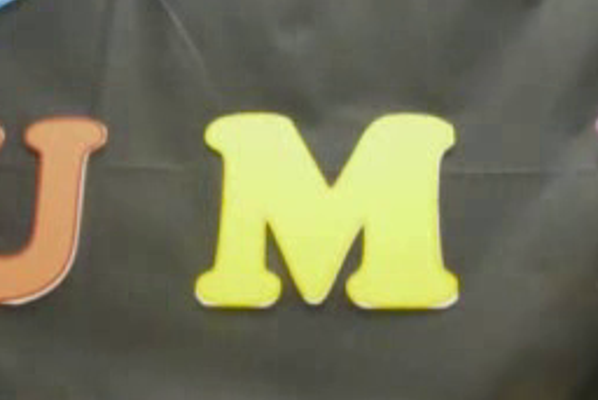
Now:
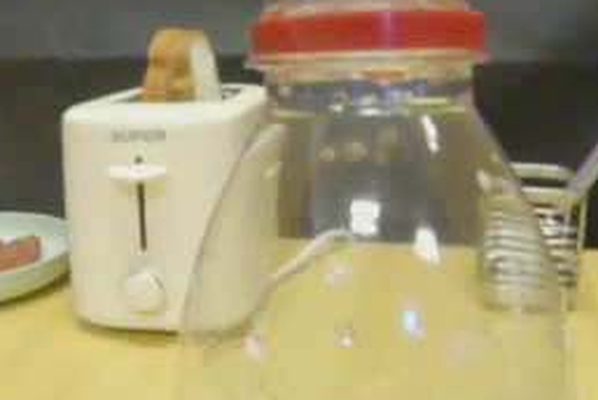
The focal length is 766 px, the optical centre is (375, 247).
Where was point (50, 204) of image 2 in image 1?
out of view
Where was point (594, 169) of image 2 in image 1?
out of view
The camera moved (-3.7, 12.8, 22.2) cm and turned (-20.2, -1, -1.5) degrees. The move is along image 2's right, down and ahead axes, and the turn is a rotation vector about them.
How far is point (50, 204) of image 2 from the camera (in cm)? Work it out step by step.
Match in image 1: out of view, so can't triangulate
Depth ≈ 81.5 cm
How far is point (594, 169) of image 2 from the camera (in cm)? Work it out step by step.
Match in image 1: out of view, so can't triangulate
Depth ≈ 50.9 cm
